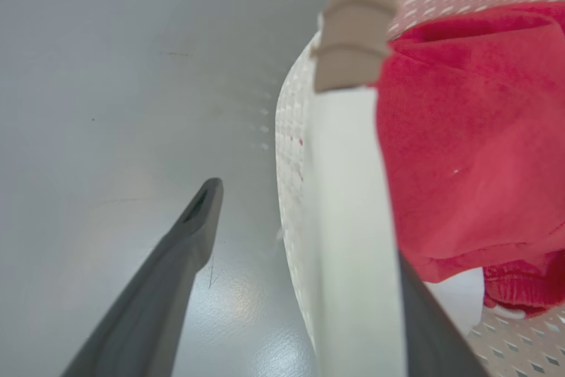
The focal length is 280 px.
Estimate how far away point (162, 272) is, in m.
0.07
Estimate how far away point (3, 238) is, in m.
0.17
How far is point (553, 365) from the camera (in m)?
0.14
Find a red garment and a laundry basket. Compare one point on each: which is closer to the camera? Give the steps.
Red garment: at (502, 81), depth: about 12.0 cm
Laundry basket: at (561, 346), depth: about 15.0 cm
Comparison: 12.0 < 15.0
Closer to the camera: red garment
